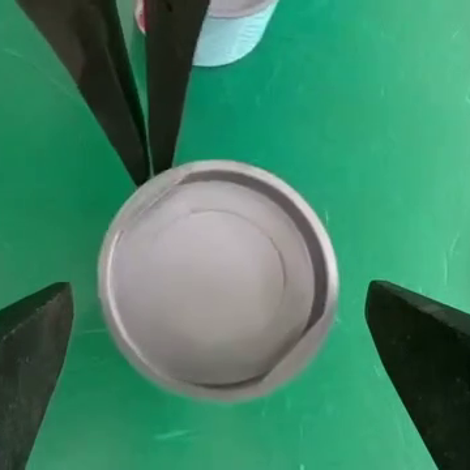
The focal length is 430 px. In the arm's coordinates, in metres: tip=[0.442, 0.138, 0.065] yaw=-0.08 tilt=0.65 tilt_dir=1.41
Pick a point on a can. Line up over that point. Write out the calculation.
Can: at (219, 282)
Spot straight below the gripper: (229, 309)
Error right in the picture ≈ -0.003 m
Error up in the picture ≈ 0.007 m
Picture right, in the arm's axes = (cos(yaw), sin(yaw)) = (cos(-0.08), sin(-0.08)) = (0.997, -0.080)
Picture up, in the arm's axes = (-sin(yaw), cos(yaw)) = (0.080, 0.997)
Move = error right * picture right + error up * picture up = -0.003 * (0.997, -0.080) + 0.007 * (0.080, 0.997) = (-0.002, 0.007) m
New position = tip + move = (0.442, 0.138) + (-0.002, 0.007) = (0.440, 0.145) m
Length of the move = sqrt((-0.002)^2 + 0.007^2) = 0.007 m
Lined up before moving (within 0.02 m)? 0.007 < 0.02, so yes
